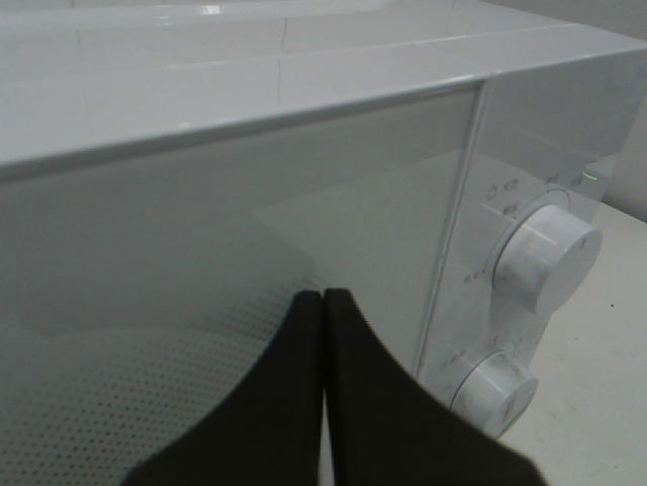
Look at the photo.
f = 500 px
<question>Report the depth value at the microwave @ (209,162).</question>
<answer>94 mm</answer>
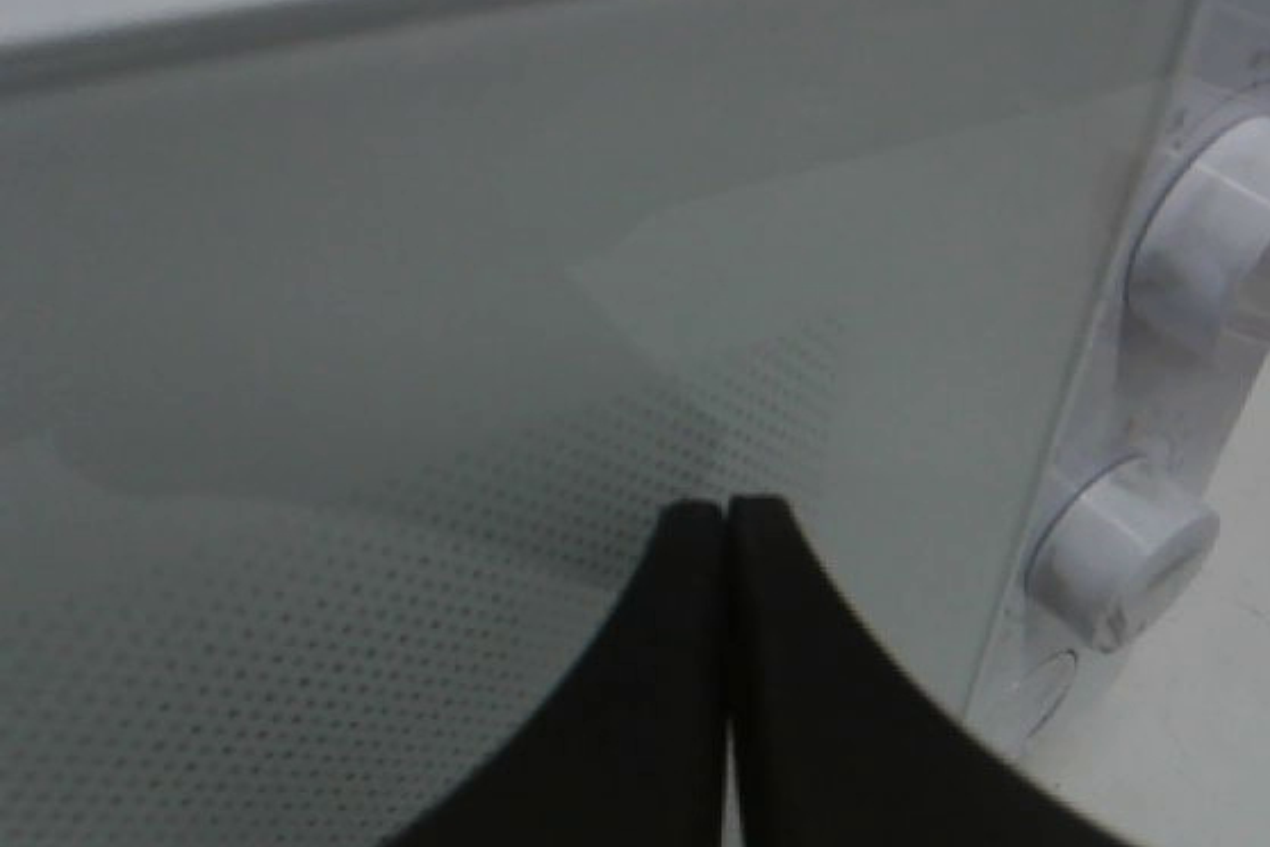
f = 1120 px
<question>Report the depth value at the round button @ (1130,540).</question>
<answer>209 mm</answer>
